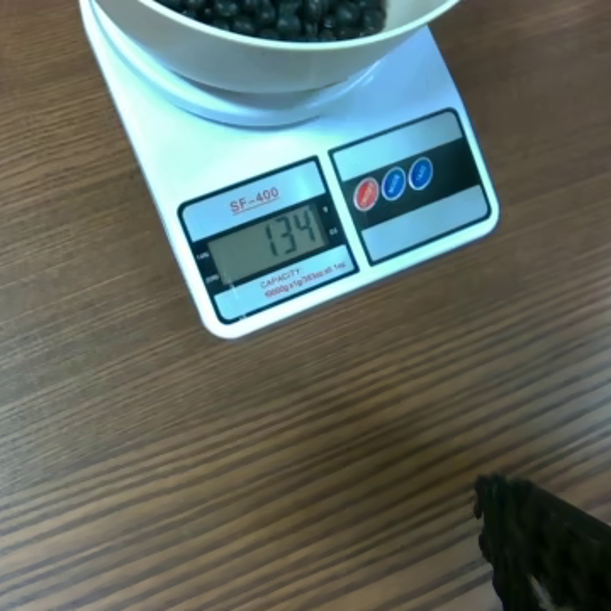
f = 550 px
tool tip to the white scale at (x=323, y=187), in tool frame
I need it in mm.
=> 38 mm right, 12 mm up and 173 mm forward
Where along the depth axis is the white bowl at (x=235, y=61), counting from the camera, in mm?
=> 173 mm
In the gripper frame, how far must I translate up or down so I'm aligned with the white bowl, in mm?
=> 65 mm up
